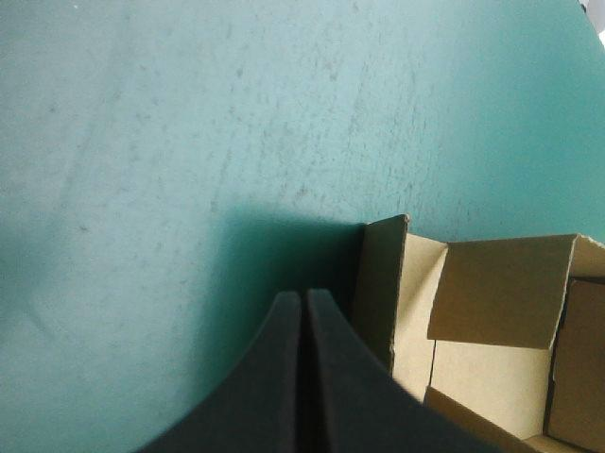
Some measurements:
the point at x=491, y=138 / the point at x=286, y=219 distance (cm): 26.1
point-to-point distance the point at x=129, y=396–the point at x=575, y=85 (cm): 60.3
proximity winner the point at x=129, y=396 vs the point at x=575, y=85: point at x=129, y=396
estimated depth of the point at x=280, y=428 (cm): 6.3
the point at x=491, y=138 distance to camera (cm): 44.4
